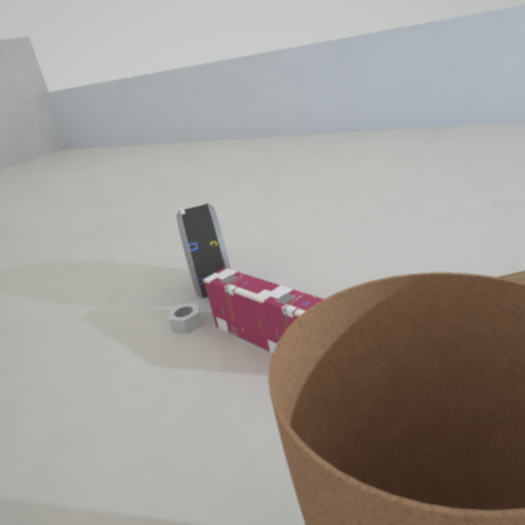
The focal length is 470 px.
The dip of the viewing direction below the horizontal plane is 25 deg.
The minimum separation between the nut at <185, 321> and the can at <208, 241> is 0.011 m.
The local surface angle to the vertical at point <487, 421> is 5 deg.
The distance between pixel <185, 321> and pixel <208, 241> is 0.069 m.
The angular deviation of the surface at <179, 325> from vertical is 1 deg.
